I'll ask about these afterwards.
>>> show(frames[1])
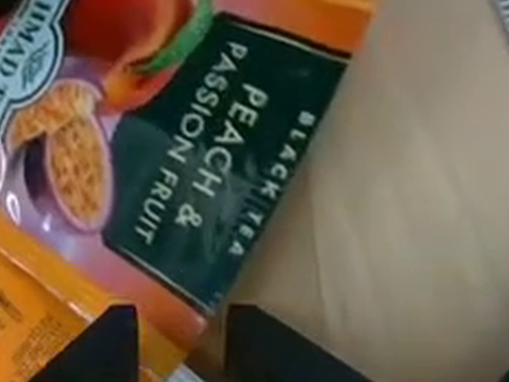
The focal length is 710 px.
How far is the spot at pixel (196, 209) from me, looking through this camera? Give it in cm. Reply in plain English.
I'd estimate 11.2 centimeters.
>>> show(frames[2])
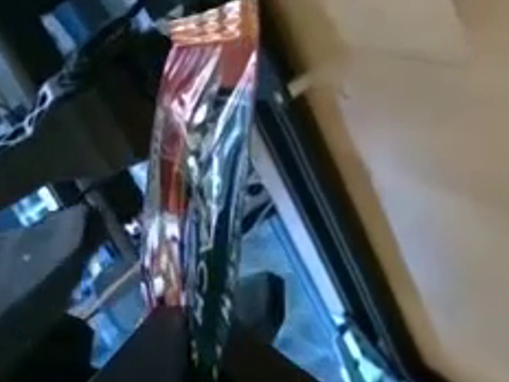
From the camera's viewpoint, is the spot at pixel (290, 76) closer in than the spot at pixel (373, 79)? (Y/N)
N
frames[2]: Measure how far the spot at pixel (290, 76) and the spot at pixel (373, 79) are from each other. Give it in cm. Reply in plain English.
Close to 9.1 centimeters.
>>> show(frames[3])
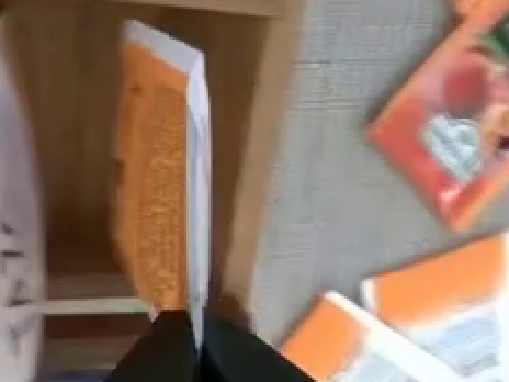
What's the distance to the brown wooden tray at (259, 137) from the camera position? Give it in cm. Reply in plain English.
Estimated at 17.6 centimeters.
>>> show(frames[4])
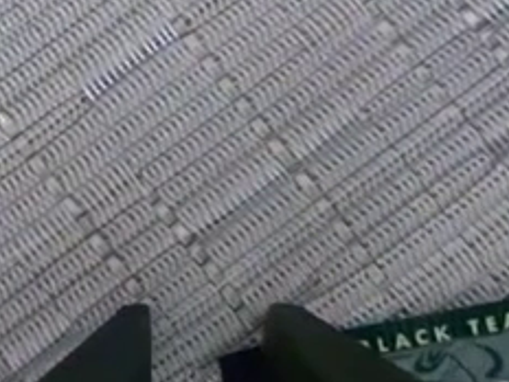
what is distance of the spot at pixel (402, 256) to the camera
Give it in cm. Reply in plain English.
Approximately 12.0 centimeters.
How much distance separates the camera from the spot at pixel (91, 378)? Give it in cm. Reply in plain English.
Looks like 7.4 centimeters.
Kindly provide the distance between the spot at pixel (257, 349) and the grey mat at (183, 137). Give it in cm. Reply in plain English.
3.6 centimeters
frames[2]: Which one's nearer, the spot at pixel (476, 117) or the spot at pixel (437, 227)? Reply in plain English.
Closer: the spot at pixel (476, 117)
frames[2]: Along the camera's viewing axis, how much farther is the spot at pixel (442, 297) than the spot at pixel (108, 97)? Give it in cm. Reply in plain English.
It's 10.1 centimeters farther away.
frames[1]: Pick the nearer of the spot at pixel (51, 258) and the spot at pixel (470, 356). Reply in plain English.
It looks like the spot at pixel (470, 356) is nearer.
